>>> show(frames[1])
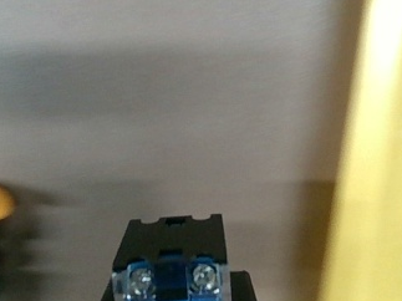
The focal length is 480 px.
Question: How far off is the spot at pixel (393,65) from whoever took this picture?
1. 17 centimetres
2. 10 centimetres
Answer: 1

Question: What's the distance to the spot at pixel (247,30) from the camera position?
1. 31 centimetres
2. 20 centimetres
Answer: 2

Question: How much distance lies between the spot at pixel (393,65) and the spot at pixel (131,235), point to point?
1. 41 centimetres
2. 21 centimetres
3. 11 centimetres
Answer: 3

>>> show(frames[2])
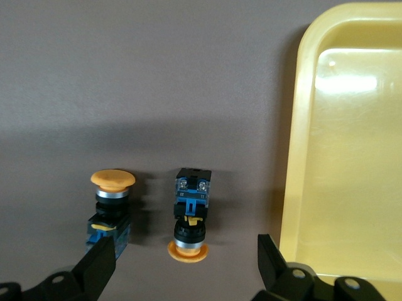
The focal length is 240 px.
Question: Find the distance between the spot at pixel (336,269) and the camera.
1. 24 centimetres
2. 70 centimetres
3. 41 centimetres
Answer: 1

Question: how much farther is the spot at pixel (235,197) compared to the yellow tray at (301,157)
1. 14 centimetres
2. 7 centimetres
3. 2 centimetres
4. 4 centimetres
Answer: 4

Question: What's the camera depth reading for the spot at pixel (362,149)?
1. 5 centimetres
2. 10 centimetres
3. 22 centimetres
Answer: 3

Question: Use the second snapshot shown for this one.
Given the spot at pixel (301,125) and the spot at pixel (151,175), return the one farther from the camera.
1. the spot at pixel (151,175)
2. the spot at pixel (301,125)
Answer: 1

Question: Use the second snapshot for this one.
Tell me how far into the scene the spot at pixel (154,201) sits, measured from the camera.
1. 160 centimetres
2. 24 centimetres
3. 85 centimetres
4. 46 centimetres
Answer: 2

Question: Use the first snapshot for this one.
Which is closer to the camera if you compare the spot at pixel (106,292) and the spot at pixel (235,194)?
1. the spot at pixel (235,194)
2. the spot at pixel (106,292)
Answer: 2

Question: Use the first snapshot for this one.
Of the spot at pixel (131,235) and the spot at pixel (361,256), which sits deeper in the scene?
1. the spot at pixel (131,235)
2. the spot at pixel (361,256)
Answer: 2

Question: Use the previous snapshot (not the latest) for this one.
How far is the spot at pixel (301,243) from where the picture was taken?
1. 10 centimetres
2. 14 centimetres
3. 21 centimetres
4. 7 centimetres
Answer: 3

